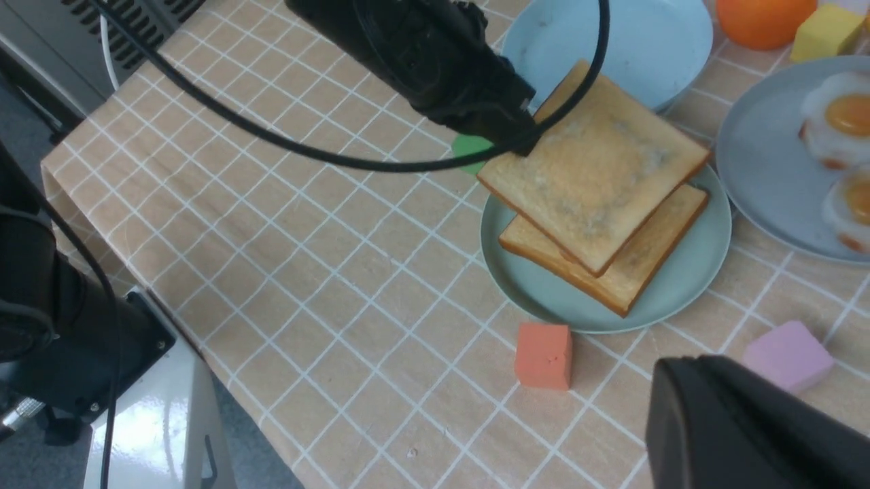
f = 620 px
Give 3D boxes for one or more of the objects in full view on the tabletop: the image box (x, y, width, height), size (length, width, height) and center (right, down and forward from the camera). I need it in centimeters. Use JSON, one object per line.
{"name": "orange block", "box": [515, 323, 57, 68], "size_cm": [3.8, 3.6, 3.4], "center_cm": [7.9, 8.1, 43.2]}

